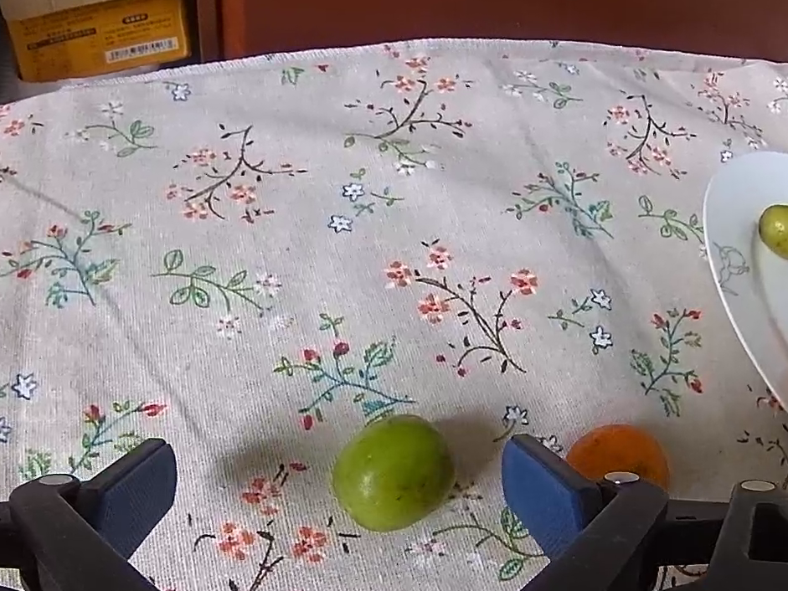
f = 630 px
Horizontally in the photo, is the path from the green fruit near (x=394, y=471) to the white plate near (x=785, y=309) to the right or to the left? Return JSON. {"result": "right"}
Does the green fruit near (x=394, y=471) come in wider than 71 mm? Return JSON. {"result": false}
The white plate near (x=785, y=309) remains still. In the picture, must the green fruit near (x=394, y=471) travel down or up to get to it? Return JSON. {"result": "up"}
